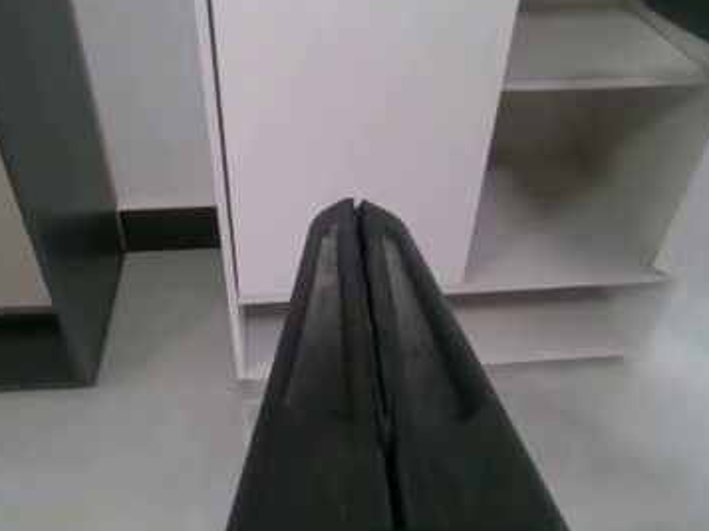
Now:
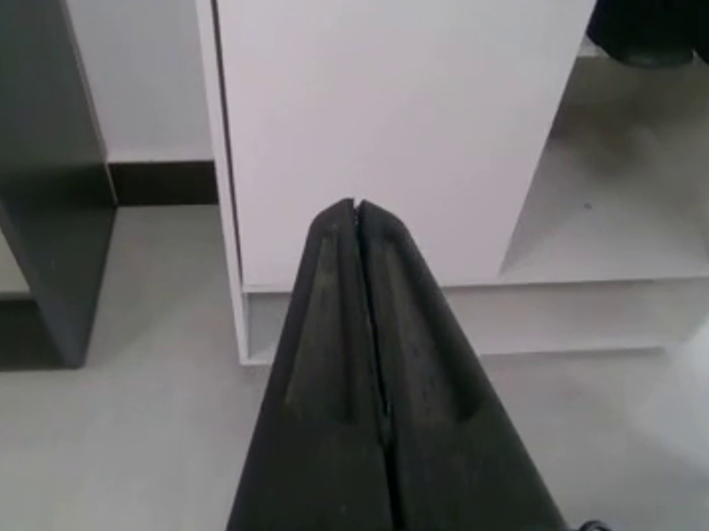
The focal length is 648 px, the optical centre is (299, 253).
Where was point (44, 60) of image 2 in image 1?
[70, 112]
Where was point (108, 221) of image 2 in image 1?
[117, 265]
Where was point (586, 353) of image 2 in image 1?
[554, 365]
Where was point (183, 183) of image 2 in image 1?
[185, 230]
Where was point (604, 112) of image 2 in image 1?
[553, 153]
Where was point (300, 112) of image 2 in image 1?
[284, 134]
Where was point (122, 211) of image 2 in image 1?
[129, 256]
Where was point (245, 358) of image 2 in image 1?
[242, 372]
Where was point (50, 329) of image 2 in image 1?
[68, 344]
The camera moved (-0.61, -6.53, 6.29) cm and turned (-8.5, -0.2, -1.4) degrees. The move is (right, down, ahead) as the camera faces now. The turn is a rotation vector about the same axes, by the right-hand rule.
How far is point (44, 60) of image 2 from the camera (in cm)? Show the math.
Same point in image 1: (70, 112)
Lens distortion: small
With the camera's turn undone = (70, 112) rotated by (8.5, 0.2, 1.4) degrees = (67, 2)
Disparity in y = 2 - 60 = -58 px
Pixels from centre = 2 - 253 = -251 px
Depth = (focal length * move down - pixels from centre * move ahead) / disparity = (648 * (-6.53) - (-251) * 6.29) / (-58) = (-4231.44 - (-1578.79)) / (-58) = -2652.65 / (-58) = 45.7 cm
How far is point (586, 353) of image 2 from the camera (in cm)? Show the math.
Same point in image 1: (554, 365)
Lens distortion: small
With the camera's turn undone = (554, 365) rotated by (8.5, 0.2, 1.4) degrees = (551, 274)
Disparity in y = 274 - 353 = -79 px
Pixels from centre = 274 - 253 = 21 px
Depth = (focal length * move down - pixels from centre * move ahead) / disparity = (648 * (-6.53) - 21 * 6.29) / (-79) = (-4231.44 - 132.09) / (-79) = -4363.53 / (-79) = 55.2 cm
